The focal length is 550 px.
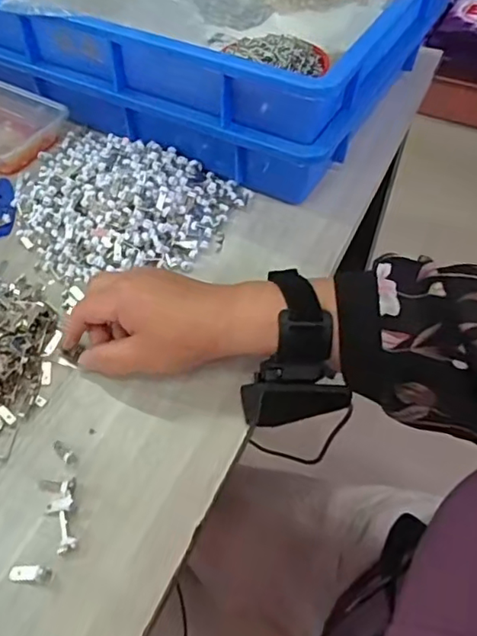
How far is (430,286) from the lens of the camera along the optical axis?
360 mm

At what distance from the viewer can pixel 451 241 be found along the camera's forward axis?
4.700 ft

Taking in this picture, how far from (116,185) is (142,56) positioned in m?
0.120

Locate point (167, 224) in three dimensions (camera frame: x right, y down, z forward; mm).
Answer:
(-67, -87, 487)

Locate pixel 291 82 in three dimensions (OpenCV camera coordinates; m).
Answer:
(0.038, -0.180, 0.405)

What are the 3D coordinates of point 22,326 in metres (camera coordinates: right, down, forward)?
(-0.167, 0.004, 0.409)

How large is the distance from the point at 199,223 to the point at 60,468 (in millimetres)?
244

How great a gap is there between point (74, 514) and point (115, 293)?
14.0 cm

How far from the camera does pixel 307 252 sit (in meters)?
0.499

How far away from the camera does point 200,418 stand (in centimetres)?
39.7

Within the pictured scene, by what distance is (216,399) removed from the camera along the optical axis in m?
0.406

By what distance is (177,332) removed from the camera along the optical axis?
36.8 cm

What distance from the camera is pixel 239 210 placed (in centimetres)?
51.8

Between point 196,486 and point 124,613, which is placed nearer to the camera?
point 124,613

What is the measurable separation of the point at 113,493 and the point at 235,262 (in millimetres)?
216

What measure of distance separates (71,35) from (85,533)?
45.1 cm

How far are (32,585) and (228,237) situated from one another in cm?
30.4

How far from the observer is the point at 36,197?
0.511 m

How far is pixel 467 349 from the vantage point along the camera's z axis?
0.349 m
